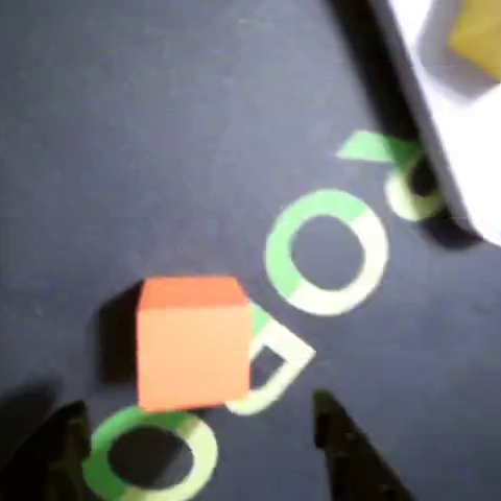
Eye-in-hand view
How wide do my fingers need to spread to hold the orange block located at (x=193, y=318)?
I'd estimate 0.028 m.
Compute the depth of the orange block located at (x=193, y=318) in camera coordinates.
I'd estimate 0.089 m.
